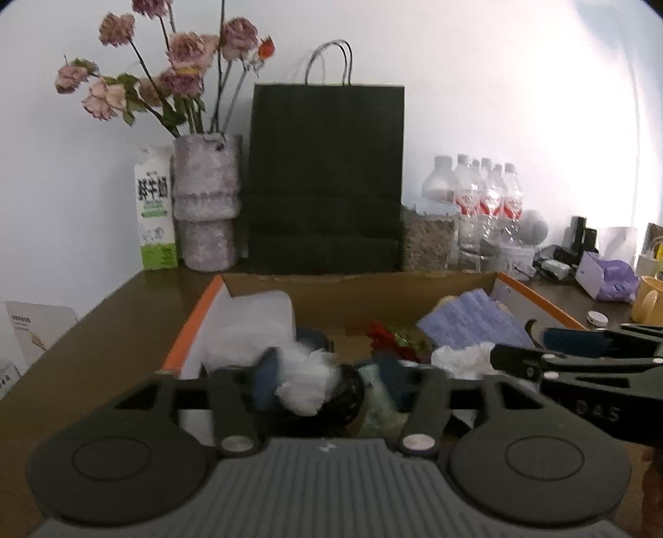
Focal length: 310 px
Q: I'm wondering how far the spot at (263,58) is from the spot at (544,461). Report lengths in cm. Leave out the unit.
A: 45.0
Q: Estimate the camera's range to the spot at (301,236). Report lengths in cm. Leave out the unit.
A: 51.3
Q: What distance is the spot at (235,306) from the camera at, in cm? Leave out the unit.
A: 25.6
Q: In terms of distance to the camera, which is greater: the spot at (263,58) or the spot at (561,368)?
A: spot at (263,58)
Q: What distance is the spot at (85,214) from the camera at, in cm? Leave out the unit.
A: 57.8
